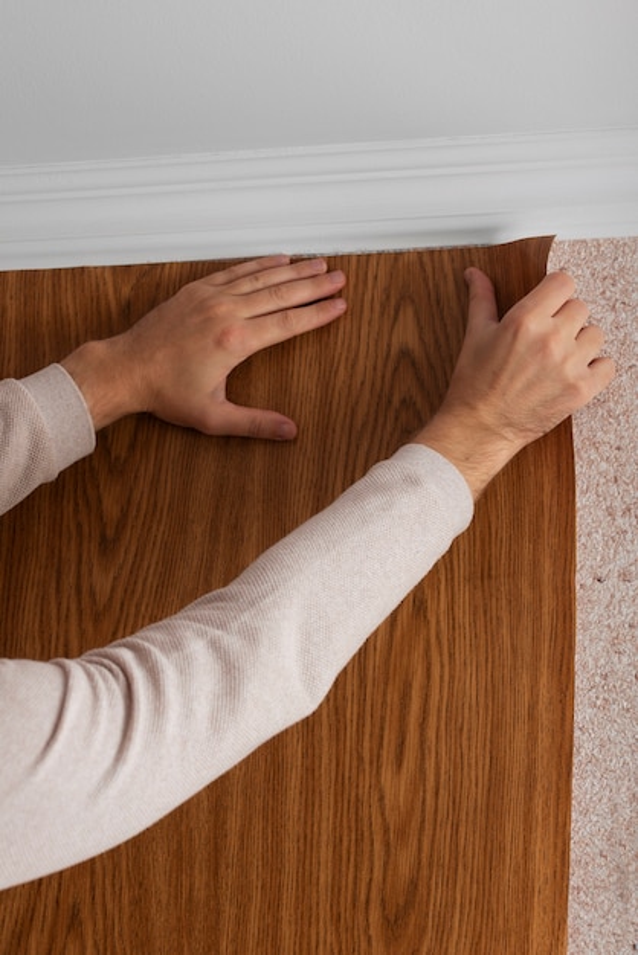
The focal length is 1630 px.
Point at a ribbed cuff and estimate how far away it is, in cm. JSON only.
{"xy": [61, 414], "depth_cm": 122.4}
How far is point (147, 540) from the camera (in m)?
1.276
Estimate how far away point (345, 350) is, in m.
1.268
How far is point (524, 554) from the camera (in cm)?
122.2
